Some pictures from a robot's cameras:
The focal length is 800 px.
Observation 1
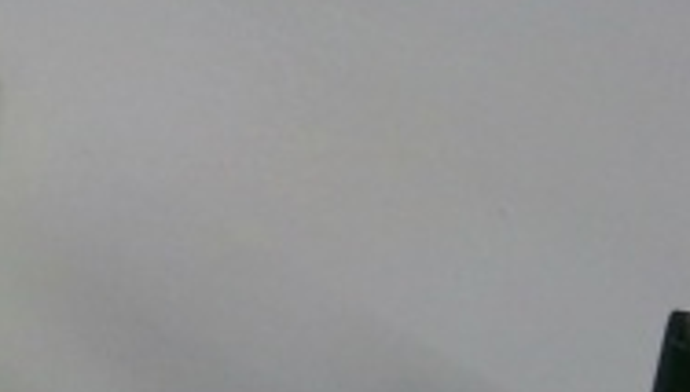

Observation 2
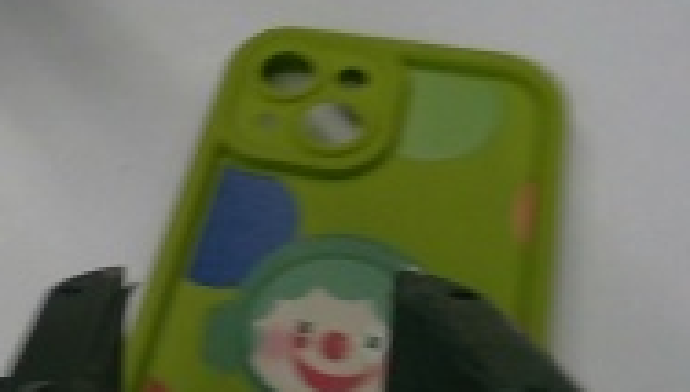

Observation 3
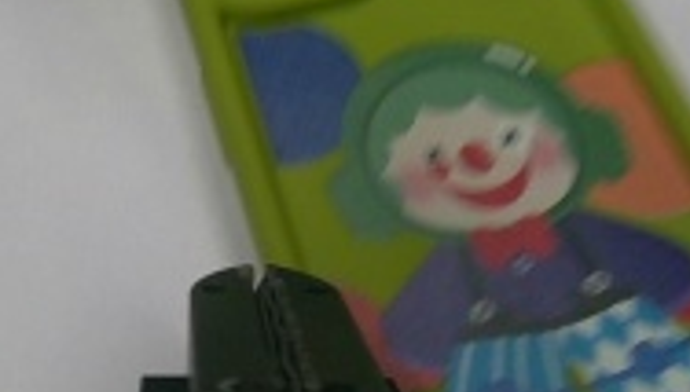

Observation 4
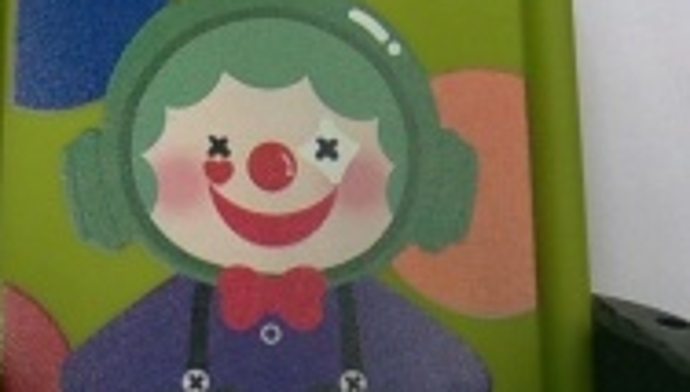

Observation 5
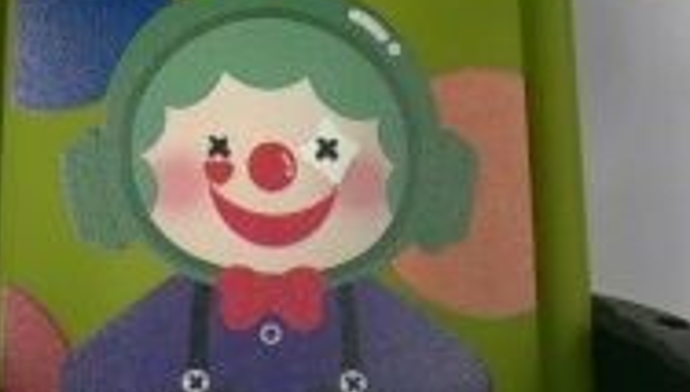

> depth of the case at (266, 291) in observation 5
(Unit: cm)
8.0 cm
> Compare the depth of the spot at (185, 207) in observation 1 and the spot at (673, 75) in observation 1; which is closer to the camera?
The spot at (185, 207) in observation 1
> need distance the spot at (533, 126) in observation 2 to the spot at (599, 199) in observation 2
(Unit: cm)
2.1 cm
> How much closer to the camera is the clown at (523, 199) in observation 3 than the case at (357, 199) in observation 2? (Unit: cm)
3.0 cm
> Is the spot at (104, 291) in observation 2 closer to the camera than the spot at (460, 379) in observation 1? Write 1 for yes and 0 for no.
1
